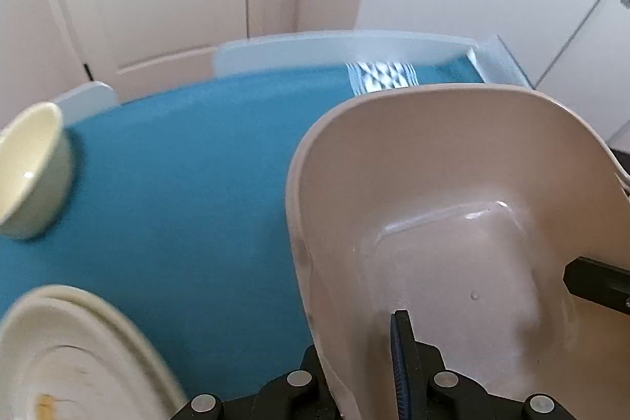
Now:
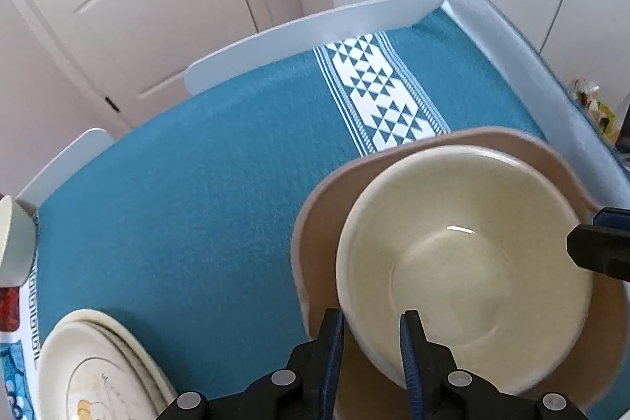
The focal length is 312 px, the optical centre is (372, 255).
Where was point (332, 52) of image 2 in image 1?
[364, 73]
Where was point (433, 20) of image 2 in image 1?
[457, 66]
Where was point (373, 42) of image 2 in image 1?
[402, 73]
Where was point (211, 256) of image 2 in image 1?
[223, 247]
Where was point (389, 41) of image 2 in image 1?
[416, 76]
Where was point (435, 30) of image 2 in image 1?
[457, 76]
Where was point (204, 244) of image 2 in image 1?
[216, 233]
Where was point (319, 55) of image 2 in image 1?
[352, 73]
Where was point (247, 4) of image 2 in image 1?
[246, 1]
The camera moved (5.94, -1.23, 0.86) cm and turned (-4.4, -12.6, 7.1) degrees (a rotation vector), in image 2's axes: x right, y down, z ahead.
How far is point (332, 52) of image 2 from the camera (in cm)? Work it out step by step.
Same point in image 1: (364, 73)
Lens distortion: too large to triangulate
Estimated depth ~ 23.0 cm
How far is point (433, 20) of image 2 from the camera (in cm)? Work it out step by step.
Same point in image 1: (457, 66)
Lens distortion: too large to triangulate
Estimated depth ~ 22.9 cm
